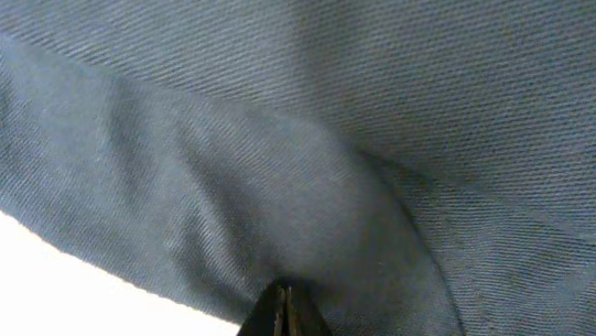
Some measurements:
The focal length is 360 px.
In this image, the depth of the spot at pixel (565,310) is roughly 90 millimeters.
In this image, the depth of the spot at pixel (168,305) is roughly 112 millimeters.
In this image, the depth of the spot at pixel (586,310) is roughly 90 millimeters.
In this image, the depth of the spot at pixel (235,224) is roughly 96 millimeters.
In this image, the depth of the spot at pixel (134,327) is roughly 117 millimeters.
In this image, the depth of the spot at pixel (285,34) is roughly 77 millimeters.
